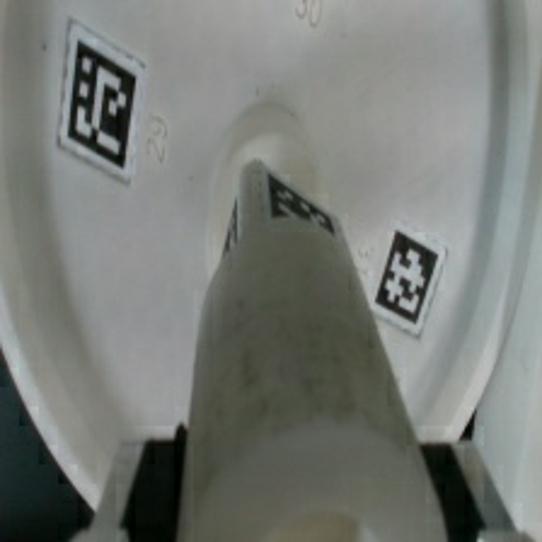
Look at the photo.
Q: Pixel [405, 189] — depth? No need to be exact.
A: Depth: 0.15 m.
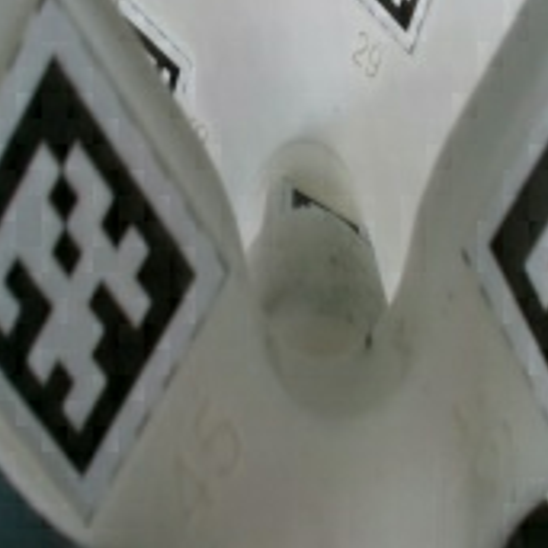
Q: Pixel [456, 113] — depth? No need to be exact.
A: Depth: 0.17 m.
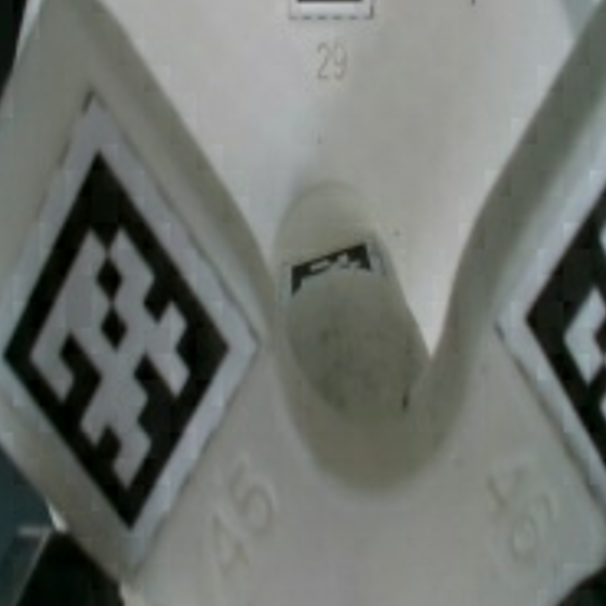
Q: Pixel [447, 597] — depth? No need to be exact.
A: Depth: 0.07 m.
